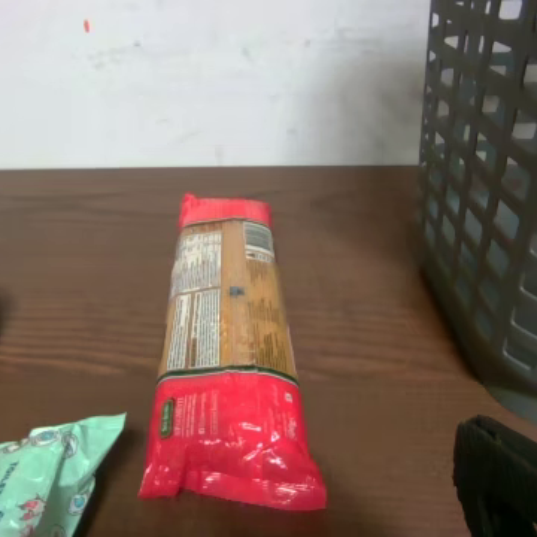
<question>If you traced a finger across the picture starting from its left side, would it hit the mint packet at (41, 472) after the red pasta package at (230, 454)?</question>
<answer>no</answer>
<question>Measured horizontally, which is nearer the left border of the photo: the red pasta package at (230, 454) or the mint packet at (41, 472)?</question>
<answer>the mint packet</answer>
